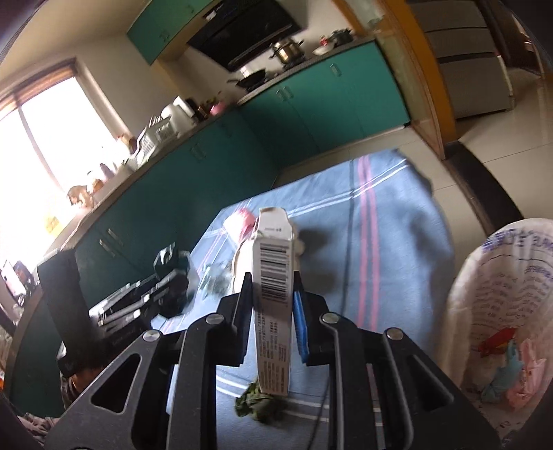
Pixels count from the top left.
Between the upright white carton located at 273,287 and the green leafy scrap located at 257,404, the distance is 14.6 cm.
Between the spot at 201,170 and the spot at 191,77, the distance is 164.6 cm.
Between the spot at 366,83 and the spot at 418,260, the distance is 157.4 cm.
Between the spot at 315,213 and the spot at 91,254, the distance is 79.4 cm.
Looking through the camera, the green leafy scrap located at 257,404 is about 14.7 cm away.
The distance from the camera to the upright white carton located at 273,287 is 10.4 cm.
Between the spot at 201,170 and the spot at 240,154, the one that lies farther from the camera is the spot at 240,154.
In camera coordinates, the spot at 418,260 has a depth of 18.1 cm.
